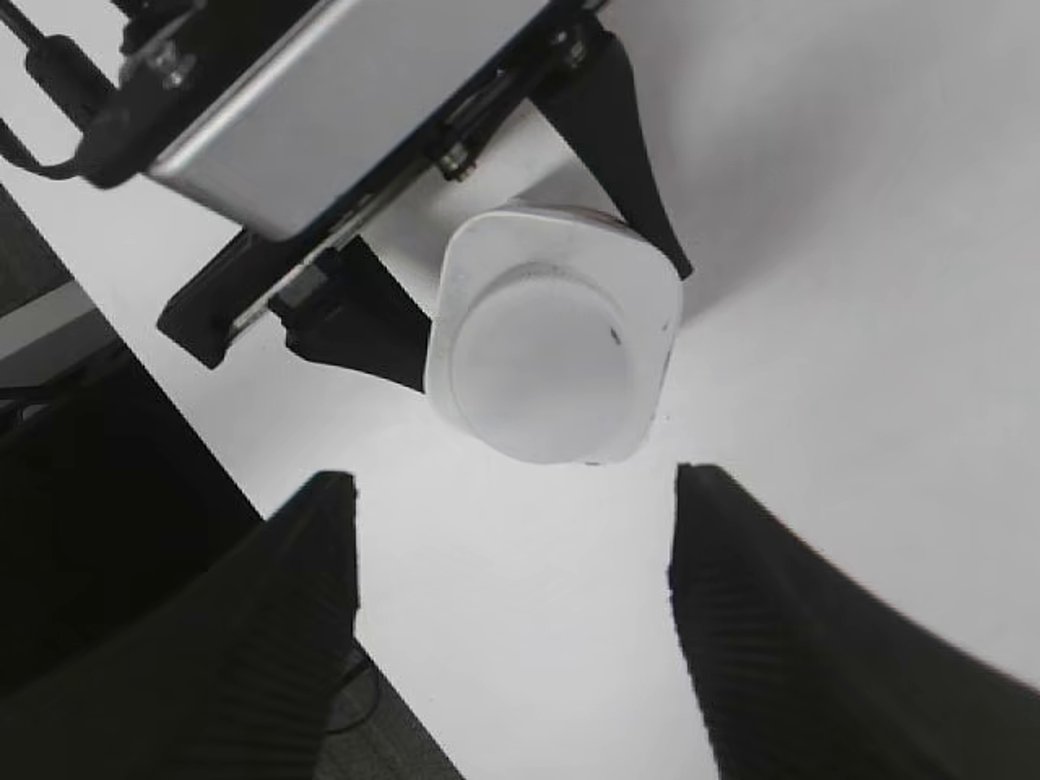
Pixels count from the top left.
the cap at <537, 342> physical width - 2.3 inches.
